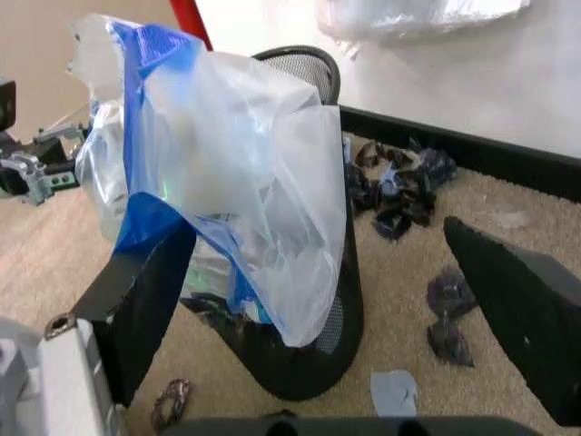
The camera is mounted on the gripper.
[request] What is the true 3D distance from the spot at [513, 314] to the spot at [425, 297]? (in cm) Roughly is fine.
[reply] 35
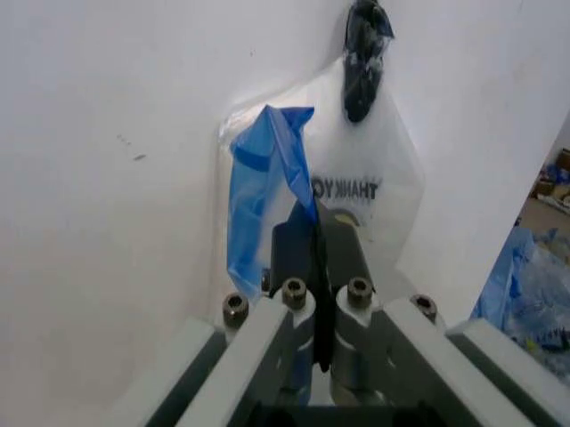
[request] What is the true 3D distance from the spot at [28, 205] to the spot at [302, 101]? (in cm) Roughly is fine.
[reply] 30
